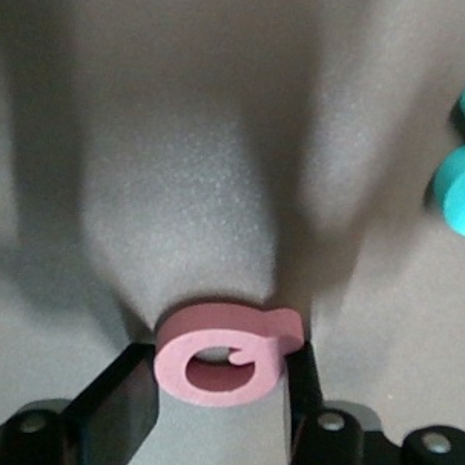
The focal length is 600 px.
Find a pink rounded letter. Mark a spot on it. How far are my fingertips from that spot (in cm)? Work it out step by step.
Where the fingertips would meet: at (216, 391), depth ≈ 16.4 cm
Pink rounded letter: at (260, 336), depth ≈ 14.1 cm
Ahead = object depth − fingertip depth = 14.1 − 16.4 = -2.3 cm
Right of the fingertips ≈ 1.2 cm
Down from the fingertips ≈ -2.2 cm
Straight-line distance = √(ahead² + right² + down²) = √((-2.3)² + 1.2² + (-2.2)²) = 3.4 cm
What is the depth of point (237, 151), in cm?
11.8
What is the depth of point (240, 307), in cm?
14.3
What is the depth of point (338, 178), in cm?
12.4
